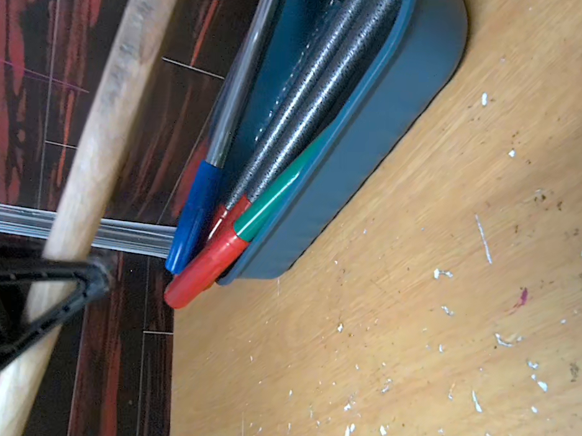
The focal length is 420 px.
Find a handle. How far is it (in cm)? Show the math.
Location: (202, 195)
Edge pixels: (176, 273), (214, 165)
Size in pixels = √((214 − 176)² + (273 − 165)²) = 114 px
True size ≈ 10.9 cm
Depth = focal length × true size / size in pixels = 420 × 10.9 / 114 = 40.2 cm
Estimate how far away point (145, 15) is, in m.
0.239
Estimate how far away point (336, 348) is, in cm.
36.8
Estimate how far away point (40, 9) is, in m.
0.519
